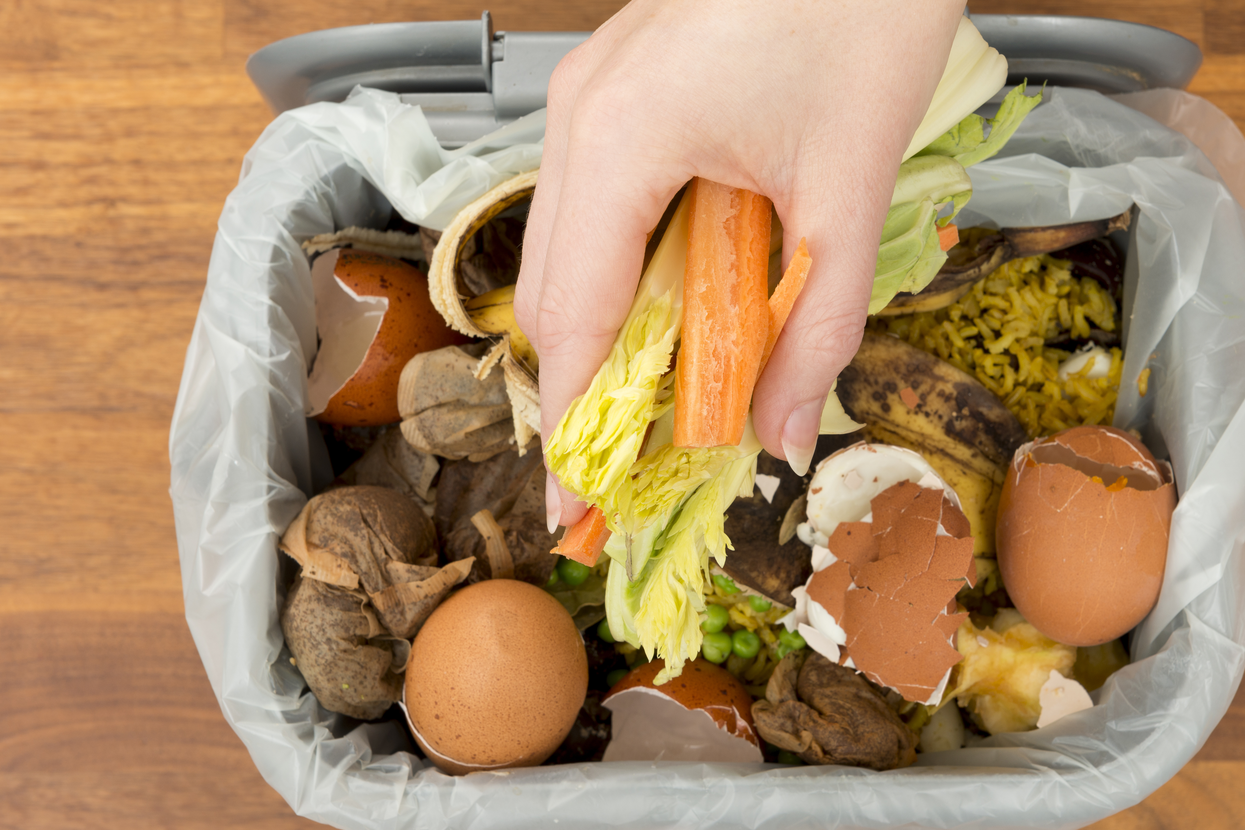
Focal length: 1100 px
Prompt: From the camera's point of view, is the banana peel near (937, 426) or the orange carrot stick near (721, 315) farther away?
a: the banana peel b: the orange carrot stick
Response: a

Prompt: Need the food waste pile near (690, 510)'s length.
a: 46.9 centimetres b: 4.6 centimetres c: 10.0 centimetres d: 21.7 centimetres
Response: d

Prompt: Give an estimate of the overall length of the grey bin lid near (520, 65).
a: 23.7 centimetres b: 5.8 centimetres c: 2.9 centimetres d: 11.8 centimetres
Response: a

